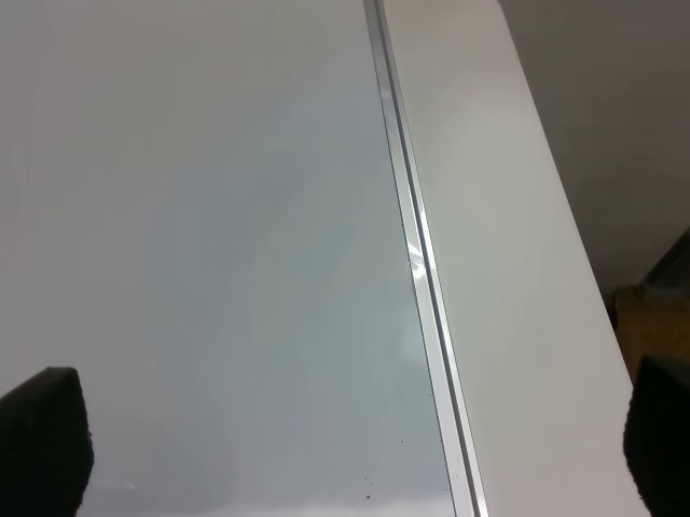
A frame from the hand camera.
Input: how far away is the spot at pixel (347, 473) from the camera in this shot
Give it in centimeters.
Output: I'd estimate 35.0 cm.
Input: how far away is the whiteboard at (217, 215) from the camera in this shot
Give it in centimeters.
Output: I'd estimate 44.3 cm.
Input: how far away is the spot at pixel (130, 238) from the camera in this shot
Give it in centimeters.
Output: I'd estimate 42.5 cm.
Input: how far away is the spot at pixel (289, 373) from the camera in this shot
Give it in centimeters.
Output: I'd estimate 38.0 cm.
Input: how far away is the spot at pixel (122, 255) from the camera in this shot
Give it in centimeters.
Output: I'd estimate 41.6 cm.
Input: how far away is the spot at pixel (302, 163) from the camera in this shot
Give it in centimeters.
Output: I'd estimate 48.0 cm.
Input: the camera and the spot at pixel (341, 360) more than 16 cm apart? True or false?
Output: True.
